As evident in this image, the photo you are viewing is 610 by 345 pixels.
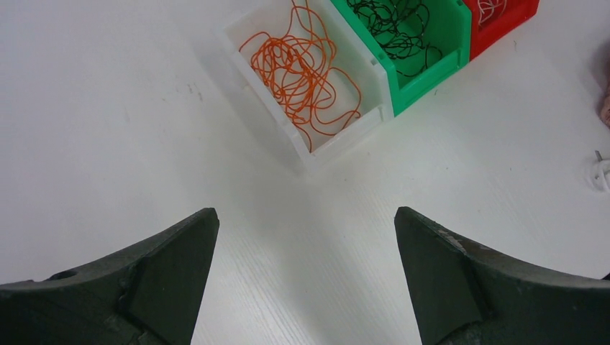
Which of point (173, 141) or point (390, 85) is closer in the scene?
point (390, 85)

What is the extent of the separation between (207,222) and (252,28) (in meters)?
0.274

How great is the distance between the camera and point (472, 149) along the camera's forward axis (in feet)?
1.291

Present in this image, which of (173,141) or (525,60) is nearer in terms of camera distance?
(173,141)

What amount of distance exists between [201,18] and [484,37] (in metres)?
0.349

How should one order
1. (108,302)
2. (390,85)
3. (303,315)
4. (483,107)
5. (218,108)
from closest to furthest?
(108,302) → (390,85) → (303,315) → (218,108) → (483,107)

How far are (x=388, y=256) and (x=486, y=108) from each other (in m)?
0.232

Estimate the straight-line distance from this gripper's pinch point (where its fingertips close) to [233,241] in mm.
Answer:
230

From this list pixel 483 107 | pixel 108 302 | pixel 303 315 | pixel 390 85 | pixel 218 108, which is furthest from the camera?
pixel 483 107

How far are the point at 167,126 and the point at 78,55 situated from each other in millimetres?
140

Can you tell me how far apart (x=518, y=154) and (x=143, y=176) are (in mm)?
464

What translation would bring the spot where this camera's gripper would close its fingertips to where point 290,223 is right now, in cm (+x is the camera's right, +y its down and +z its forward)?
(-2.1, 3.9, 21.3)

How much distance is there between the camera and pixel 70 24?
375mm

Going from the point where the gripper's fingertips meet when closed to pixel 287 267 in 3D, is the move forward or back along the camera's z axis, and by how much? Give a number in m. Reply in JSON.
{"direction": "forward", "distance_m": 0.206}

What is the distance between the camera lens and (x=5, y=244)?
0.334m

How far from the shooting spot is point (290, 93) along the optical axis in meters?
0.377

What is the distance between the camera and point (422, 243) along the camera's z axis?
113mm

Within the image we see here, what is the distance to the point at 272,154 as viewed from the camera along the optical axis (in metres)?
0.372

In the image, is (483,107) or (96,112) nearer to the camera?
(96,112)

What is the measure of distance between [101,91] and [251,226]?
24.0 cm

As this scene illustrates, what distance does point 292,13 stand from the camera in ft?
1.156

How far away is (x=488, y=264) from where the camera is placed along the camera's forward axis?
0.259 ft

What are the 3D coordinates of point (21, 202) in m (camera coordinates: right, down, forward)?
(-0.320, 0.032, 0.341)

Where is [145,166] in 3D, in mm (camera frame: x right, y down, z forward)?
(-190, -8, 358)

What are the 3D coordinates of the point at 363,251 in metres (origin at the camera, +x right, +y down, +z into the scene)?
(0.063, 0.092, 0.364)

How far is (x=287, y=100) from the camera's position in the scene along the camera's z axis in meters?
0.376

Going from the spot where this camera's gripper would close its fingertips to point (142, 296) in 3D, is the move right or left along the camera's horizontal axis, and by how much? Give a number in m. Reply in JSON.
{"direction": "left", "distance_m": 0.042}
